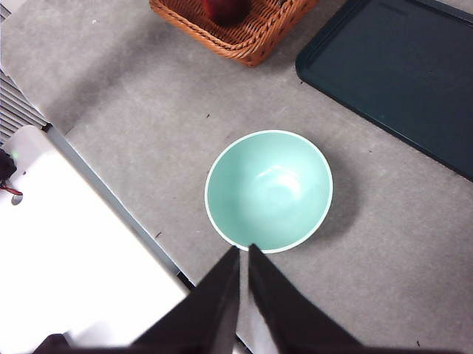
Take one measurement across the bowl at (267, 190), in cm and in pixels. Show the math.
Real size ≈ 12.3 cm
Edges: (207, 179), (330, 202)
Size in pixels = √((330 − 207)² + (202 − 179)²) = 125 px
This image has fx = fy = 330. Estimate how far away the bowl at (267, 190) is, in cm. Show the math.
Distance from the camera = focal length × real size / size in pixels = 330 × 12.3 / 125 = 32.5 cm
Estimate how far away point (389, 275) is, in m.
0.302
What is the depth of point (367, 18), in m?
0.402
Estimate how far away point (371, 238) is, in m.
0.317
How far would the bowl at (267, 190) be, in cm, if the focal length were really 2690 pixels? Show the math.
Distance from the camera = focal length × real size / size in pixels = 2690 × 12.3 / 125 = 264.7 cm
